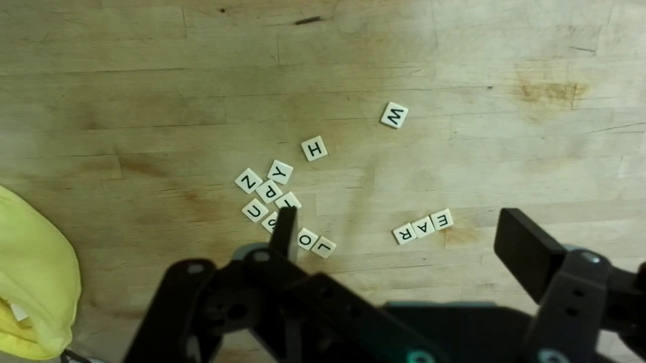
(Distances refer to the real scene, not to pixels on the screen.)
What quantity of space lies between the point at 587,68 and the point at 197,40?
13.04 inches

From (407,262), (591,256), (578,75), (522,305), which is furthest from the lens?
(522,305)

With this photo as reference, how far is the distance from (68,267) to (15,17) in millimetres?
216

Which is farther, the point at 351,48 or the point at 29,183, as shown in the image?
the point at 29,183

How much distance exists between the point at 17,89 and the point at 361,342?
14.43 inches

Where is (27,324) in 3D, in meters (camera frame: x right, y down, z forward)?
(-0.281, 0.134, 0.350)

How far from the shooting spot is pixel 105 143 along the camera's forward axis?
0.32 meters

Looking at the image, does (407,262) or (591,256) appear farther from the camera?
(407,262)

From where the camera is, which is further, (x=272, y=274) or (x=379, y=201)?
(x=379, y=201)

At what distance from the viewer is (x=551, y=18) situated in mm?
304

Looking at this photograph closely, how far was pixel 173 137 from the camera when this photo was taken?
32.5 cm

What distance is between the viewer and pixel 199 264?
0.11 metres

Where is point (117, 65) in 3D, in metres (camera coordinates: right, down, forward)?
(-0.170, -0.096, 0.303)

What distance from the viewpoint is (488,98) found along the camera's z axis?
12.83 inches

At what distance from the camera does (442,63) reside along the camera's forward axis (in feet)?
1.03

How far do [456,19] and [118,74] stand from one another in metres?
0.28

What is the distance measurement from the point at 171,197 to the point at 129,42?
0.445ft

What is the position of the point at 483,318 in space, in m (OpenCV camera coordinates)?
(0.039, 0.033, 0.091)

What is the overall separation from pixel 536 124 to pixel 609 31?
0.298ft

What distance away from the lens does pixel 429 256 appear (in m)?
0.38

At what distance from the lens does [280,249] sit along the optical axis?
12.4 centimetres

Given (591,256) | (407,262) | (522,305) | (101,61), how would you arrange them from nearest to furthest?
(591,256)
(101,61)
(407,262)
(522,305)

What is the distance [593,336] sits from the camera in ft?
0.25
